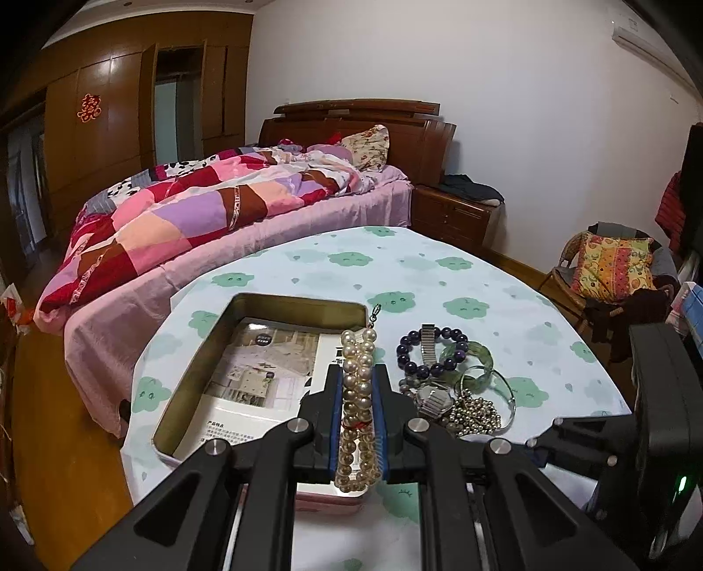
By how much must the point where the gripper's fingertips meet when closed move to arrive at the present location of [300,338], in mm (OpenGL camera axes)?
(-59, -5, -162)

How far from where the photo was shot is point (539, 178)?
4.374 ft

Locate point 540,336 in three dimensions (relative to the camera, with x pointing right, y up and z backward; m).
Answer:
(0.255, -0.046, -0.307)

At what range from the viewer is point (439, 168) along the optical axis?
5.096 feet

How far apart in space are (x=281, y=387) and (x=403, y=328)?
15.9cm

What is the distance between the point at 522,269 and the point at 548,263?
213 millimetres

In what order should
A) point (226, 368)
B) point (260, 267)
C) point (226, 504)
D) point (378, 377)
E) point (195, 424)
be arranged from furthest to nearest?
point (260, 267) → point (226, 368) → point (195, 424) → point (378, 377) → point (226, 504)

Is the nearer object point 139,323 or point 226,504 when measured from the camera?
point 226,504

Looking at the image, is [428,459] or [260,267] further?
[260,267]

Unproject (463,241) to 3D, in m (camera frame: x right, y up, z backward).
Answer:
(0.664, 0.373, -1.525)

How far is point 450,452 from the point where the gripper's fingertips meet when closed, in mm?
72

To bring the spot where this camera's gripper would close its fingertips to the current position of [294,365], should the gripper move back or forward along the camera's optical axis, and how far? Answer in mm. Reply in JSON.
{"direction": "forward", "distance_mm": 129}

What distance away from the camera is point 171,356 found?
241 mm

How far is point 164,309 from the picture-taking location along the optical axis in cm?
66.3

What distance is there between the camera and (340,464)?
0.362ft

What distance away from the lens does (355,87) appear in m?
1.773

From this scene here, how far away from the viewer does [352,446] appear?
11.2cm

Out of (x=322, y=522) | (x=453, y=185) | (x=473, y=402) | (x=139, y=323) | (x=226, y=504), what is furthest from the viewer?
(x=453, y=185)

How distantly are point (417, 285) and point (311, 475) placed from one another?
1.144 ft

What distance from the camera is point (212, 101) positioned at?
2.182m

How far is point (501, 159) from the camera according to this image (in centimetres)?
143.9

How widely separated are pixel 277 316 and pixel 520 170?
1.848m

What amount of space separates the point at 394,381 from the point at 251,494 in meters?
0.219

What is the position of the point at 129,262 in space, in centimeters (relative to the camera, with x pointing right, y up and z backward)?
(-65.8, 11.8, -58.1)

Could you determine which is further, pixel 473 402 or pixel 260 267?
pixel 260 267

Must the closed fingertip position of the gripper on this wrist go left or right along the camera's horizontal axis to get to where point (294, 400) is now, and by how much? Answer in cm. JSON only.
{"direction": "left", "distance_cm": 5.3}

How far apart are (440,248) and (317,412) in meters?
0.462
